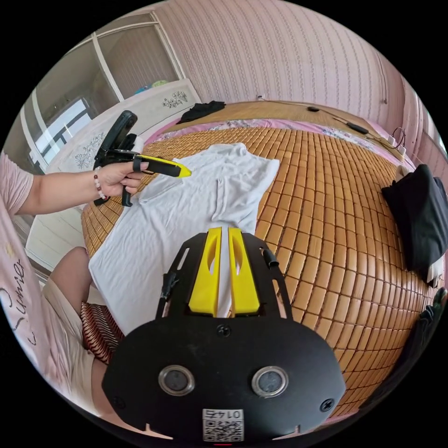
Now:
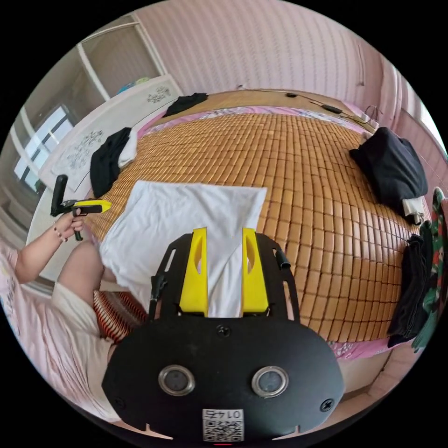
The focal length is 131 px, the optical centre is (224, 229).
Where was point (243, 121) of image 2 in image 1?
[256, 137]
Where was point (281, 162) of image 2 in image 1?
[297, 200]
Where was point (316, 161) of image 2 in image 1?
[343, 203]
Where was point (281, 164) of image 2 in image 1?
[297, 204]
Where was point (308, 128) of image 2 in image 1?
[333, 151]
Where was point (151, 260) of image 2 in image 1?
[125, 304]
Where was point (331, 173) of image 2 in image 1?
[360, 224]
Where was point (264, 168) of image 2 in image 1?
[273, 209]
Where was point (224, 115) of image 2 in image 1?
[237, 128]
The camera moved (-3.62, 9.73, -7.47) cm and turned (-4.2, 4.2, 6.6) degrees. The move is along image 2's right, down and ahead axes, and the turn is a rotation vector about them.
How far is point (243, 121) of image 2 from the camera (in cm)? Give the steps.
Match in image 1: (256, 137)
Lens distortion: too large to triangulate
Estimated depth ~ 49.5 cm
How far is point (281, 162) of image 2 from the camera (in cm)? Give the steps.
Match in image 1: (297, 200)
Lens distortion: too large to triangulate
Estimated depth ~ 32.1 cm
